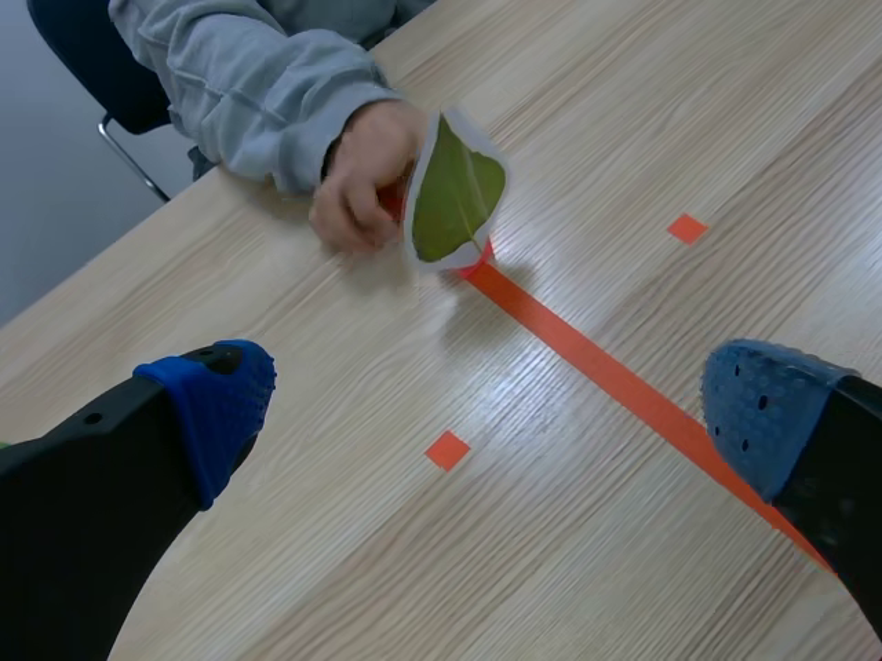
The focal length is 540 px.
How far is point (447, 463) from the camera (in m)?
0.32
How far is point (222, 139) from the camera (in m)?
0.43
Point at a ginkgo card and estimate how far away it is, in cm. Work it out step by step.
Location: (460, 175)
Edge pixels: (429, 271), (477, 127)
Span in pixels = sqrt((477 - 429)**2 + (271 - 127)**2) = 152 px
Real span ~ 8.7 cm
Depth = focal length * real span / span in pixels = 540 * 8.7 / 152 = 30.9 cm
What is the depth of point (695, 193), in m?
0.36
